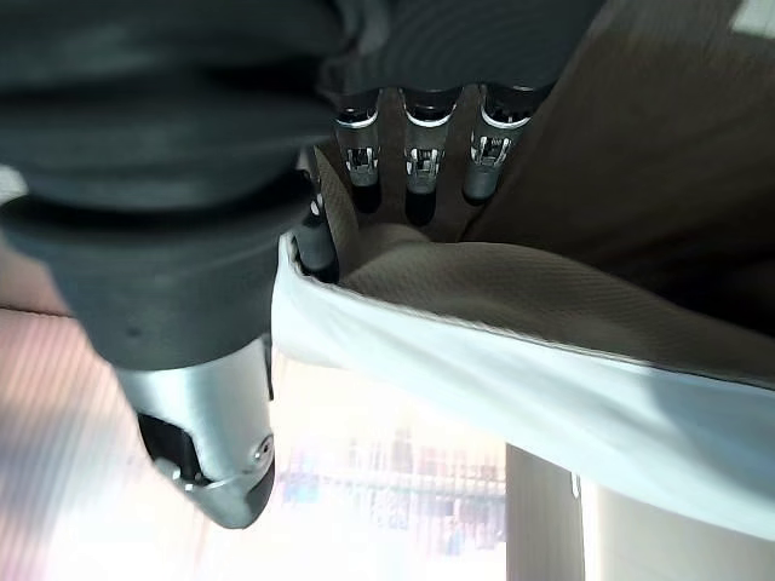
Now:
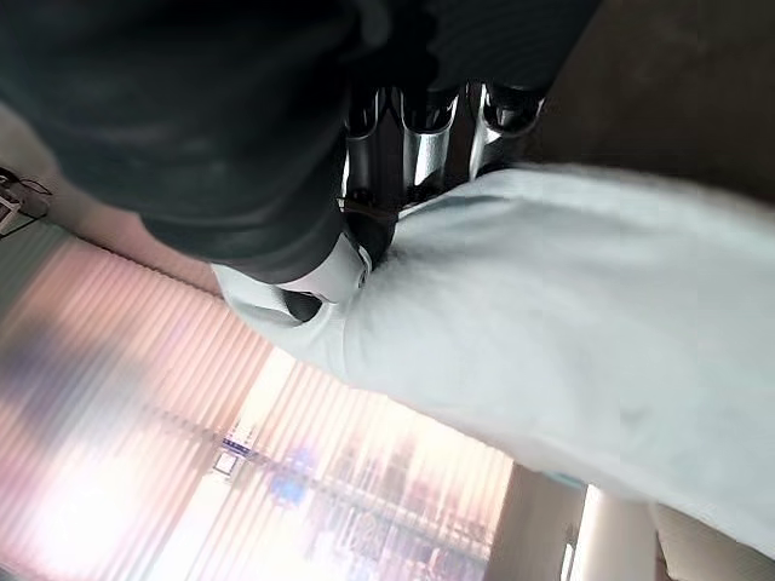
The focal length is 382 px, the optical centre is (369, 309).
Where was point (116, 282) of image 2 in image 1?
[55, 343]
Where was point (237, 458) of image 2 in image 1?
hidden
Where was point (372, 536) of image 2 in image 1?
[396, 509]
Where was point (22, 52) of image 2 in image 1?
on the gripper
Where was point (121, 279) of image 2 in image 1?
[59, 338]
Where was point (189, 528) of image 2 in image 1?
[212, 561]
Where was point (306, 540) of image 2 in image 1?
[330, 533]
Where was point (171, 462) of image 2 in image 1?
[173, 505]
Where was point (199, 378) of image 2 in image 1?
hidden
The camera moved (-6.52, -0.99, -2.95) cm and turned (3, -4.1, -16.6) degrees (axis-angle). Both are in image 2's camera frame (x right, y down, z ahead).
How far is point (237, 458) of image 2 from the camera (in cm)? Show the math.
Match in image 1: hidden, so can't triangulate
Depth ≈ 178.1 cm
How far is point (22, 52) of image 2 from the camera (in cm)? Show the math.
Match in image 1: it moves with the camera, so can't triangulate
Depth ≈ 8.8 cm
